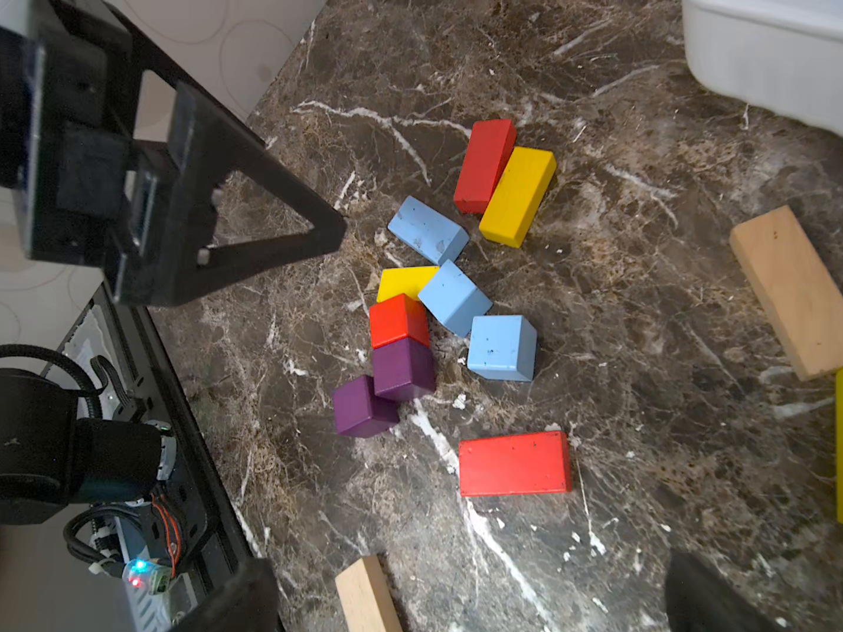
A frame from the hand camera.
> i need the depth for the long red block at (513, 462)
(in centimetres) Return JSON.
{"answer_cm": 21.5}
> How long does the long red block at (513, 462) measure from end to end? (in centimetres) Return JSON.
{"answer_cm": 6.2}
